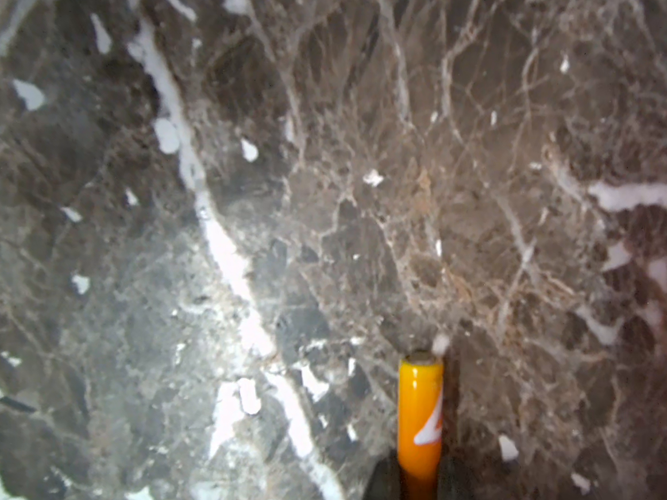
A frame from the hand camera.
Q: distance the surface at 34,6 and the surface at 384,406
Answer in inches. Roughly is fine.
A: 5
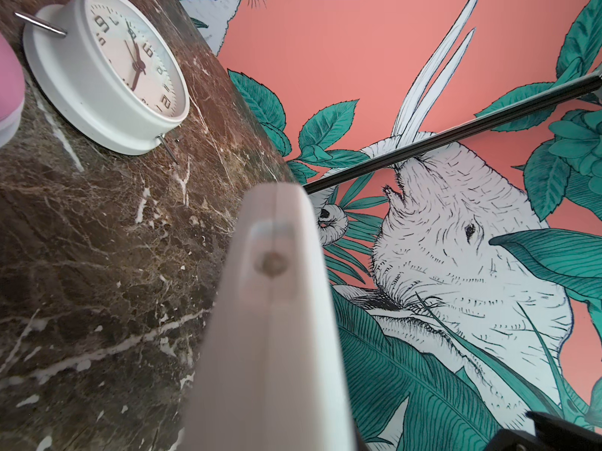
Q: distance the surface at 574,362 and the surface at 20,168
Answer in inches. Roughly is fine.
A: 40
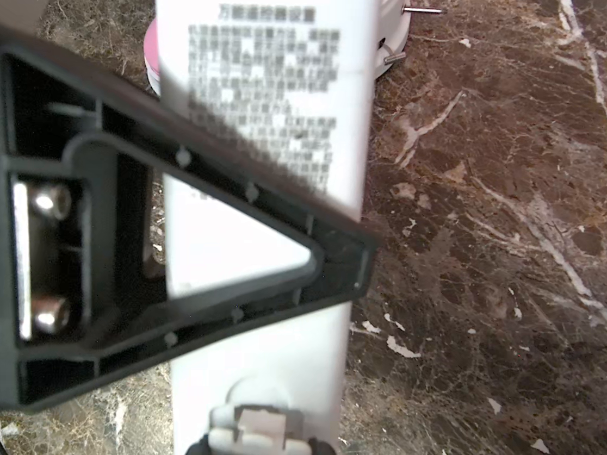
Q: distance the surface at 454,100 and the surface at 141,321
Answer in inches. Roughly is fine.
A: 11
